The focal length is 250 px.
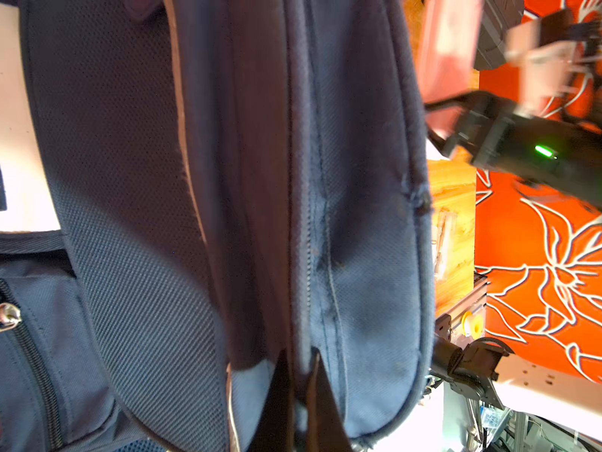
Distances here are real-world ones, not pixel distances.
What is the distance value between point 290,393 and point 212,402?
0.061 metres

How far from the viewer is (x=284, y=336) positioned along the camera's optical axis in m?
0.093

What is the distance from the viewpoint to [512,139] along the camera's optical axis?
0.887 ft

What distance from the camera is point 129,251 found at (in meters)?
0.118

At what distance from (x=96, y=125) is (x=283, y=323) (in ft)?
0.380

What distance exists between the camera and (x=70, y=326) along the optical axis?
16.4 centimetres

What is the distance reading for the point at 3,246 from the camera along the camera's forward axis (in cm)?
14.2

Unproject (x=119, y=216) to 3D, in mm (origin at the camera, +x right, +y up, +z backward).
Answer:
(-84, 4, -116)

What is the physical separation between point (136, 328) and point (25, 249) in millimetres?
94

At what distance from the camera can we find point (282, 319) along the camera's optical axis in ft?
0.307

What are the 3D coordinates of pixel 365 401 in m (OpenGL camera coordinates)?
(0.028, -0.070, -0.110)

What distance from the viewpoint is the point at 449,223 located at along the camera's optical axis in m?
0.552

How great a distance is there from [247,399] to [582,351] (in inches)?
33.54

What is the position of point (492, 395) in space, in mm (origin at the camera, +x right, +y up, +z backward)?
(332, -274, -450)

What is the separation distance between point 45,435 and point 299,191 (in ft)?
0.749

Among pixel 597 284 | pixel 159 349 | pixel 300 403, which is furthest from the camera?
pixel 597 284

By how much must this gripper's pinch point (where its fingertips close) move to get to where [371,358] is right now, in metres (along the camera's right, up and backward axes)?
(0.032, -0.004, -0.013)

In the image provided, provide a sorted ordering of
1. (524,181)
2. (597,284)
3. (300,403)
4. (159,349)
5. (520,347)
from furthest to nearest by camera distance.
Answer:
(520,347) → (597,284) → (524,181) → (159,349) → (300,403)

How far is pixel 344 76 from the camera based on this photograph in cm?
6.9

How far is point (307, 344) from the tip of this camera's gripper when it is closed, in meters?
0.021

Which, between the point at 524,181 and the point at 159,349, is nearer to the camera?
the point at 159,349

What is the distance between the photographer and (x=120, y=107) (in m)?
0.105

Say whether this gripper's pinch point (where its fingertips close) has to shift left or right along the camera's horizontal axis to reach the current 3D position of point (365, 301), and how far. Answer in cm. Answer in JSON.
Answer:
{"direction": "right", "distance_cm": 2.8}

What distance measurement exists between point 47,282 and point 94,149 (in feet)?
0.316

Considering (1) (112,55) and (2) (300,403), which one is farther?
(1) (112,55)

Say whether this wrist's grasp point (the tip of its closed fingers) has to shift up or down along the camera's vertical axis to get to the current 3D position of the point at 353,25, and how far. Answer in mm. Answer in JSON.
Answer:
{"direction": "up", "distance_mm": 97}
